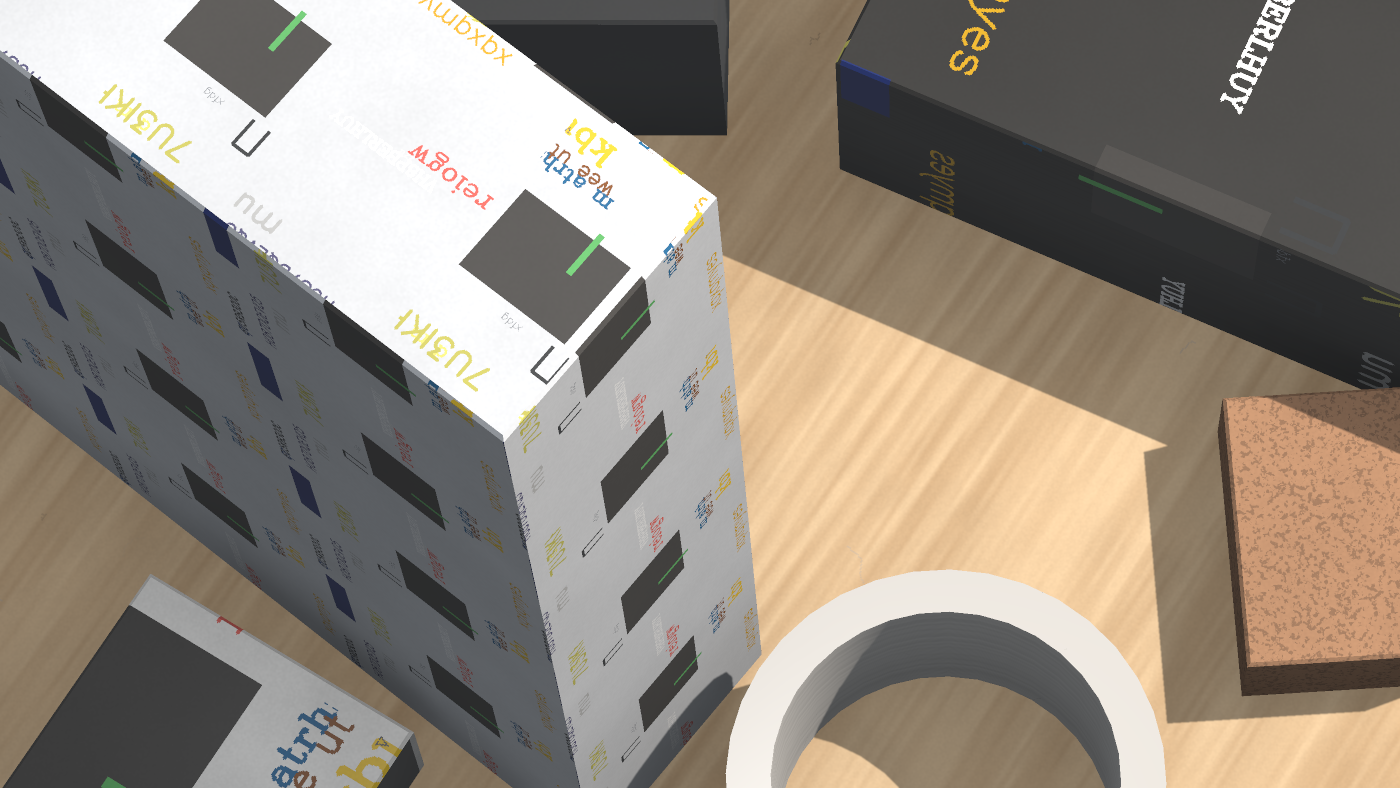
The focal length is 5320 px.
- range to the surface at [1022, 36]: 1.197 metres
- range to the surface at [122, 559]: 1.230 metres
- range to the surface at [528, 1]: 1.203 metres
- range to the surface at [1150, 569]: 1.219 metres
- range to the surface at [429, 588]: 1.091 metres
